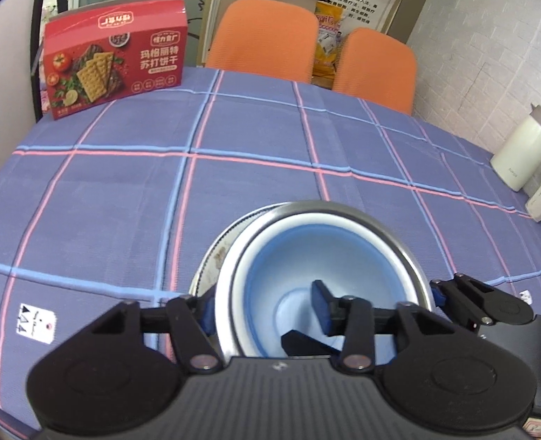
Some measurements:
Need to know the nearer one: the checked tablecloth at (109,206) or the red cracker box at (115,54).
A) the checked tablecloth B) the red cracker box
A
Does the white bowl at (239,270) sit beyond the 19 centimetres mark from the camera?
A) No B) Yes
A
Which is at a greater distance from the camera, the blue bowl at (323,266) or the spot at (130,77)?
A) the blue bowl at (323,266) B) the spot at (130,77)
B
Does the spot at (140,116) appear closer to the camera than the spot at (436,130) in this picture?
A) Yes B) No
A
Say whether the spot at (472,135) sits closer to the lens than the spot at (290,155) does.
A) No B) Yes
A
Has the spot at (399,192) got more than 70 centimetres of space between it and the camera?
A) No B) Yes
A
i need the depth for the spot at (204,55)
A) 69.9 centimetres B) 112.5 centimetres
B
